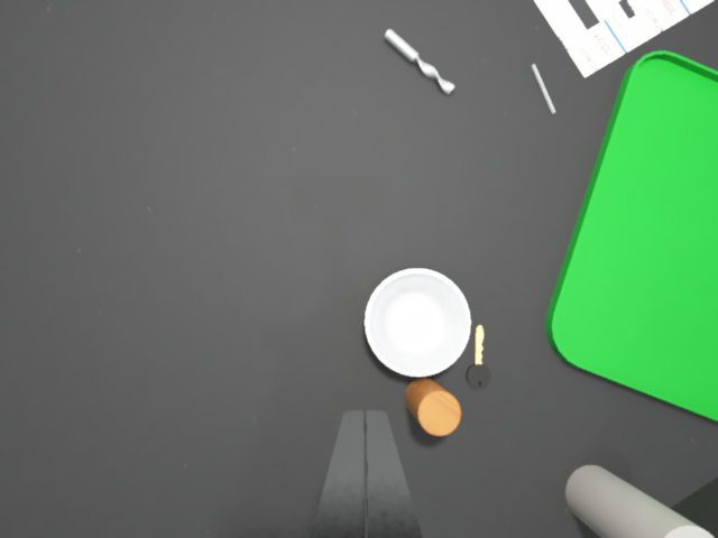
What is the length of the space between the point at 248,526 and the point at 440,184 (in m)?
0.31

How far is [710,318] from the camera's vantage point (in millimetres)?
336

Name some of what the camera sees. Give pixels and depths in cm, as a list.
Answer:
- key (478,367): 31.6 cm
- cylinder (432,407): 26.6 cm
- tray (649,242): 33.8 cm
- bowl (417,322): 31.5 cm

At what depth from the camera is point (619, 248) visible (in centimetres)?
33.5

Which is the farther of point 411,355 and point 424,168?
point 424,168

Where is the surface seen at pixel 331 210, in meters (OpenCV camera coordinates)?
(-0.023, -0.049, 0.321)

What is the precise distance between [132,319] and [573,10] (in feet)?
1.54

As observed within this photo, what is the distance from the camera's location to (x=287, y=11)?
1.092 feet

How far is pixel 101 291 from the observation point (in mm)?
301

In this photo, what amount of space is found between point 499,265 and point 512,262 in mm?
11

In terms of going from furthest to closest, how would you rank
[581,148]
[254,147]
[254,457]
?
[581,148] > [254,147] > [254,457]

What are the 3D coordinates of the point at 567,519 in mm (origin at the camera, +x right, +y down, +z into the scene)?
(171, 206, 315)

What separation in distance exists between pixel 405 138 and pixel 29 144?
0.999 ft

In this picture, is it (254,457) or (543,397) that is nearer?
(254,457)

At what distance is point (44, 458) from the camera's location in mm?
288

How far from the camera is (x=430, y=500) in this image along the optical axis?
1.008 ft

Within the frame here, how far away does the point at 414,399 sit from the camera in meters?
0.28

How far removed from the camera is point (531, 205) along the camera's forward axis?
335mm
